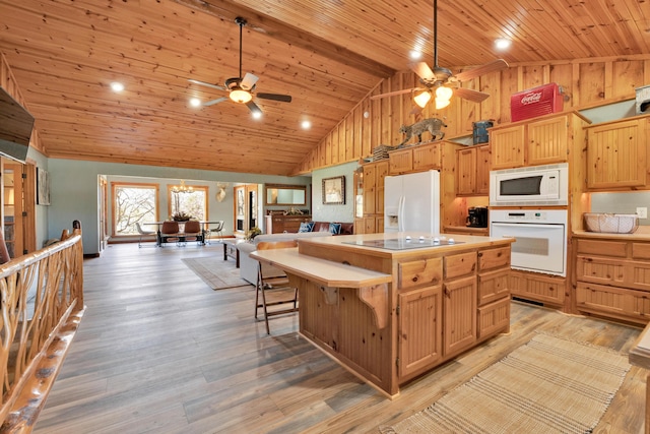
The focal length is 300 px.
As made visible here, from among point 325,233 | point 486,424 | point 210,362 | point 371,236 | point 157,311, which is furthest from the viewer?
point 325,233

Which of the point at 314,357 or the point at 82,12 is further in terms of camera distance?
the point at 82,12

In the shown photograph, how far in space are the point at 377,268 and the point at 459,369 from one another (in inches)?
42.6

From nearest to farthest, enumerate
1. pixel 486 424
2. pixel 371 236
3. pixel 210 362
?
pixel 486 424 < pixel 210 362 < pixel 371 236

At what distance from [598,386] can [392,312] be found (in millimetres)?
1519

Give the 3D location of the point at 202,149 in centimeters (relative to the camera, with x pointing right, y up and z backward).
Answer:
(-323, 177, -795)

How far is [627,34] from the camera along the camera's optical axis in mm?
2975

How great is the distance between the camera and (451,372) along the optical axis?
2.18 m

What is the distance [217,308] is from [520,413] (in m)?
3.06

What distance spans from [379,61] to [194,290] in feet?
16.6

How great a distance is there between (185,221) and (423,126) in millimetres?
8476

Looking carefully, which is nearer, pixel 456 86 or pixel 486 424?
pixel 486 424

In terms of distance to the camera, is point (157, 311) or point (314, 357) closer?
point (314, 357)

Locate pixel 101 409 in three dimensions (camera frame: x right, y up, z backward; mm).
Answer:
(-1329, -1139, -1788)

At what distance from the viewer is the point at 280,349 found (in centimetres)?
257

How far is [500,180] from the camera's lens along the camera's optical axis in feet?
12.7

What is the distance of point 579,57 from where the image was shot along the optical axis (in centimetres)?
376

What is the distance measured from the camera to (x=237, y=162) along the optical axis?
29.2ft

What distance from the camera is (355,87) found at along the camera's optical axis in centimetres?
694

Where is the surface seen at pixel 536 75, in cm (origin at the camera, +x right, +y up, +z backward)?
(299, 199, -425)

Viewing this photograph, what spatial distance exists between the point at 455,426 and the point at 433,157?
12.5ft

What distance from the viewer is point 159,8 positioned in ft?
13.7

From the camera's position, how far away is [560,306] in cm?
343
